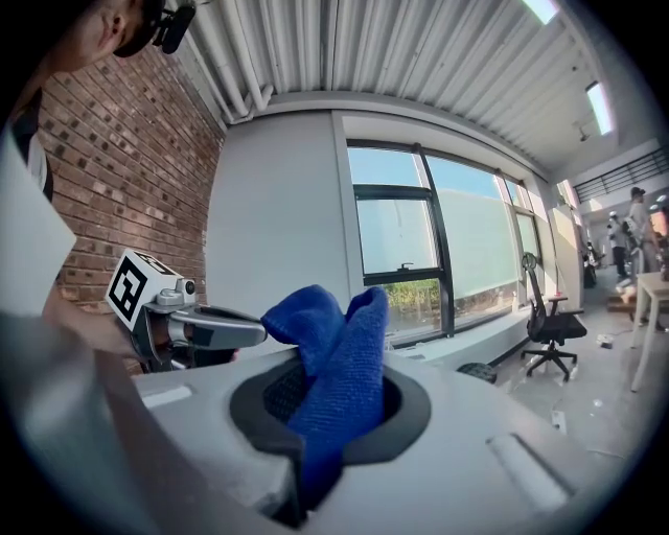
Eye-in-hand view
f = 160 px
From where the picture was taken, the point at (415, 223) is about 1460 millimetres away.
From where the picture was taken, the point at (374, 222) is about 1415 millimetres away.
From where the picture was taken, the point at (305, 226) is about 1043 millimetres away.
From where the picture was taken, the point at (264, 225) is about 1025 millimetres away.
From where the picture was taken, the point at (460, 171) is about 1640 millimetres away.
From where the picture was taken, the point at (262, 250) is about 1014 millimetres away.
